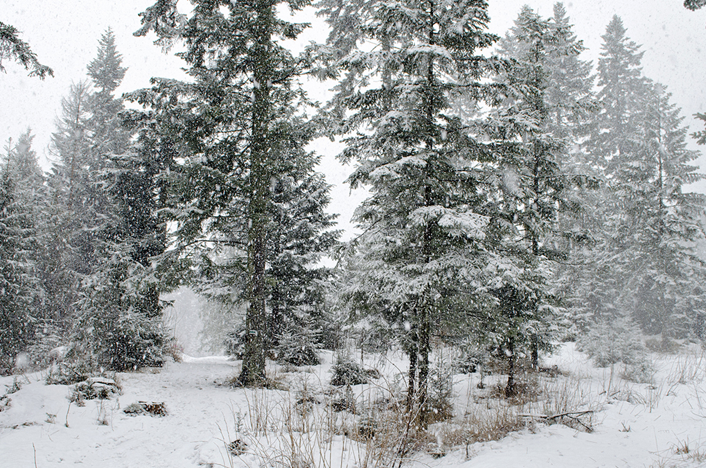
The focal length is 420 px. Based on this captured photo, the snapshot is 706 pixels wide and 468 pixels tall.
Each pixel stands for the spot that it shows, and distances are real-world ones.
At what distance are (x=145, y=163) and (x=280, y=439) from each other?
1286 cm

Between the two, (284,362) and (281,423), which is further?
(284,362)

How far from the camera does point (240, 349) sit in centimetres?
1666

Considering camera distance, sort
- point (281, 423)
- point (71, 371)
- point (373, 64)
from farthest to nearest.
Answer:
point (71, 371)
point (373, 64)
point (281, 423)

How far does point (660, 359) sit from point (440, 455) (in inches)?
621

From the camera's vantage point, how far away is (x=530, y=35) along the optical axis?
503 inches

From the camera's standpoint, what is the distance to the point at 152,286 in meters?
13.0

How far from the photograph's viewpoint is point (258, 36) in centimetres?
1292

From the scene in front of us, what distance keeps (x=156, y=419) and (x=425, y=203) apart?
7166mm

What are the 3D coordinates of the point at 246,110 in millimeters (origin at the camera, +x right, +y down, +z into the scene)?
(-3076, -3468, 12303)

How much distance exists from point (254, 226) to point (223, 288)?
10.9 ft

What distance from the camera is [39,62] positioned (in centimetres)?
899

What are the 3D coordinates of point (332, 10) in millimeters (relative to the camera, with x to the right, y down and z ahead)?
(-760, -7795, 15598)

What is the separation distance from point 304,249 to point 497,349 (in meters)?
8.05

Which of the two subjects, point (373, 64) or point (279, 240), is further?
point (279, 240)

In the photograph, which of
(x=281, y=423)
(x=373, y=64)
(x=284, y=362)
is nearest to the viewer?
(x=281, y=423)

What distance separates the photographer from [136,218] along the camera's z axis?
1540 cm

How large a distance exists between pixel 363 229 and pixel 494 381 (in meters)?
7.74

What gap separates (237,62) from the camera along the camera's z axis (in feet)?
42.2

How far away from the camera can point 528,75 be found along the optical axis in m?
12.8

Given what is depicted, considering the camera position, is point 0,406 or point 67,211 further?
point 67,211

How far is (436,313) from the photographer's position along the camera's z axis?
850cm

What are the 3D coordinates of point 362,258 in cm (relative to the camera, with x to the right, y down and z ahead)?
(20, 60, 957)
